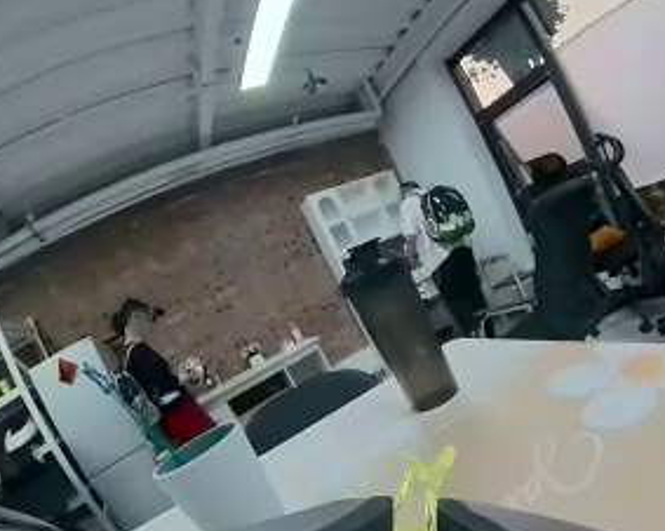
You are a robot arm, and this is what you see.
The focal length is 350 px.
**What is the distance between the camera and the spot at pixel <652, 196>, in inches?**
Approximately 75.8 in.

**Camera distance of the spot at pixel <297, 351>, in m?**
About 2.743 m.

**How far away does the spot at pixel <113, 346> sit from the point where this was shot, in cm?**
The camera is 282.7 cm from the spot at pixel <113, 346>.

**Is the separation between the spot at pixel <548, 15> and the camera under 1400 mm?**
nope

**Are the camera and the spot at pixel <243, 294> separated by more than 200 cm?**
yep

